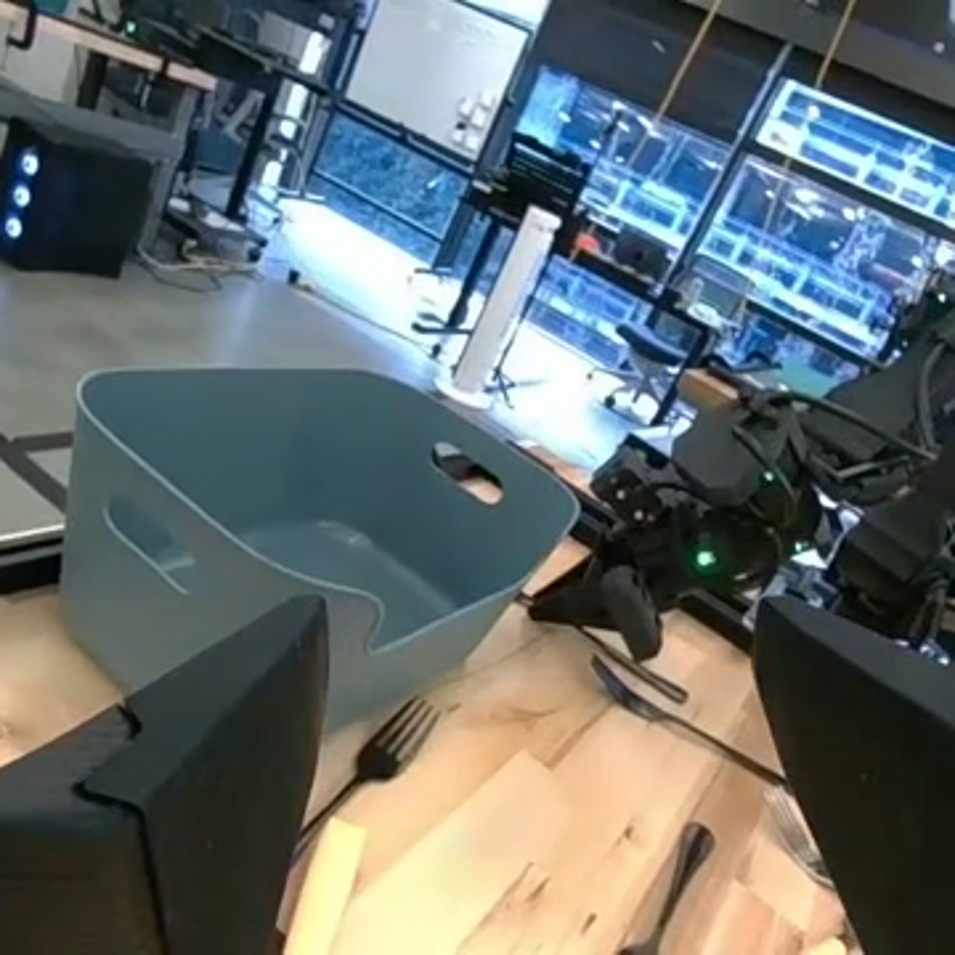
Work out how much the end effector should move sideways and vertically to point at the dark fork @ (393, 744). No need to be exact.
left 5 centimetres and down 22 centimetres

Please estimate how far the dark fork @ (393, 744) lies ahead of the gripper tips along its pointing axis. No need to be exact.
about 27 centimetres

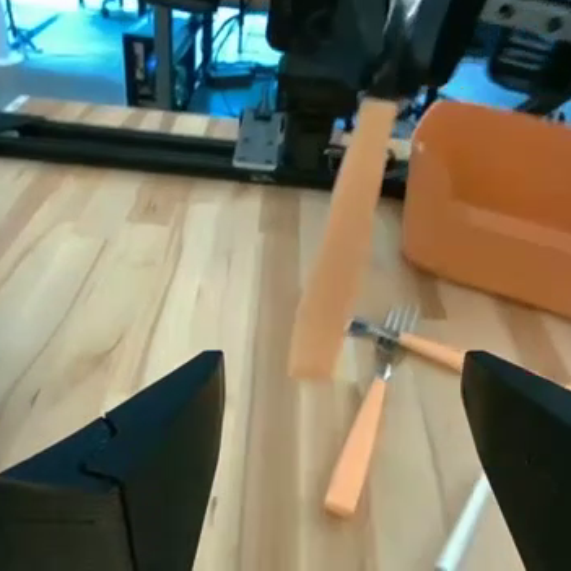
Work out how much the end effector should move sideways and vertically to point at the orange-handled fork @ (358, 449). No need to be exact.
right 3 centimetres and down 16 centimetres

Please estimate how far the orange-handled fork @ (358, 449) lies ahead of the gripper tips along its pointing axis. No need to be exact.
about 18 centimetres

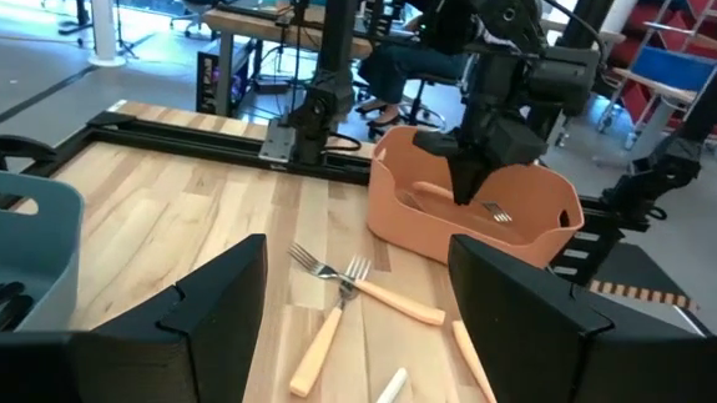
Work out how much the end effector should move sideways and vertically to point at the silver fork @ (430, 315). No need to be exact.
right 11 centimetres and down 24 centimetres

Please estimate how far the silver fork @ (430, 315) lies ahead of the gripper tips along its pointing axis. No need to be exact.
about 28 centimetres

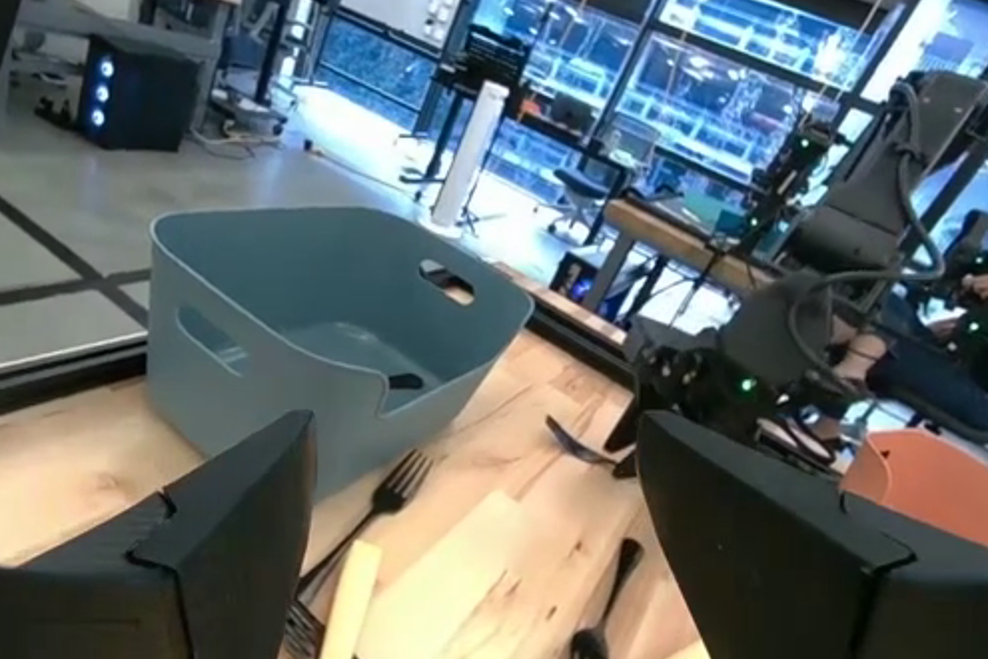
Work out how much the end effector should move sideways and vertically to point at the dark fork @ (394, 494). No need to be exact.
left 3 centimetres and down 19 centimetres

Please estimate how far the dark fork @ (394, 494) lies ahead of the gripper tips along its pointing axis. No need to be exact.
about 27 centimetres

